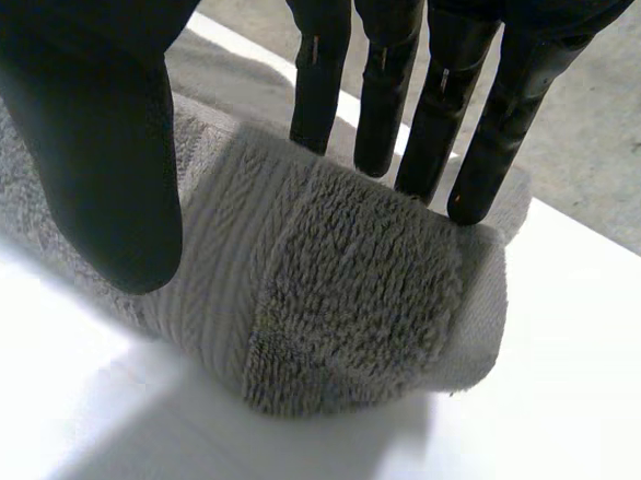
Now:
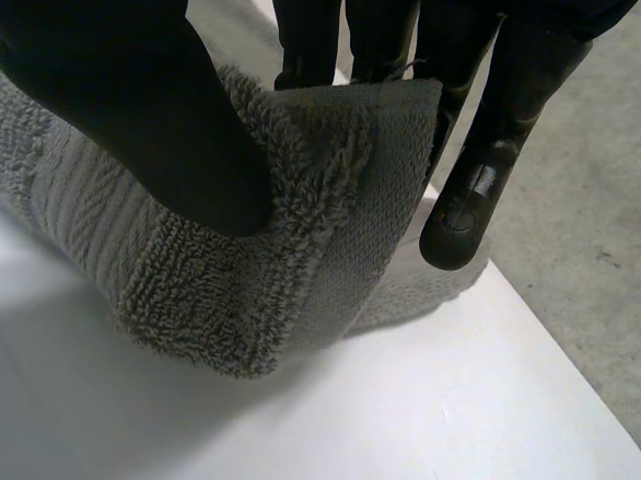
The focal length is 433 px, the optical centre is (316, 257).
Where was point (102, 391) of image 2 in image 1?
[265, 421]
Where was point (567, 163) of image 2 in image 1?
[566, 74]
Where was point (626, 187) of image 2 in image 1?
[635, 72]
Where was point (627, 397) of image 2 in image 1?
out of view
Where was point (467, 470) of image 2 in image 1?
[596, 390]
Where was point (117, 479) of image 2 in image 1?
out of view
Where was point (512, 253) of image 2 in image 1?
[546, 179]
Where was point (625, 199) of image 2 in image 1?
[639, 84]
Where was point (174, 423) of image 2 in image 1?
[332, 429]
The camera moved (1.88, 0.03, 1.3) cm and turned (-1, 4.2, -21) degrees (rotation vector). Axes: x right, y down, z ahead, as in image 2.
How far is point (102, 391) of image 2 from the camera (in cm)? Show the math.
Same point in image 1: (265, 421)
Lens distortion: small
Without the rotation = (265, 421) rotated by (1, -4.2, 21) degrees = (179, 380)
Parallax in x = 179 − 102 = 77 px
Pixels from centre = 179 − 316 = -137 px
Depth = (focal length × move right − pixels from centre × move ahead) ÷ parallax = (433 × 1.88 − (-137) × 1.3) ÷ 77 = (814.04 − (-178.1)) ÷ 77 = 992.14 ÷ 77 = 12.9 cm
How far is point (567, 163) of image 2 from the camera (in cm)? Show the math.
Same point in image 1: (566, 74)
Lens distortion: small
Without the rotation = (566, 74) rotated by (1, -4.2, 21) degrees = (575, 166)
Parallax in x = 575 − 567 = 8 px, too small to triangulate
Depth ≈ 50.8 cm
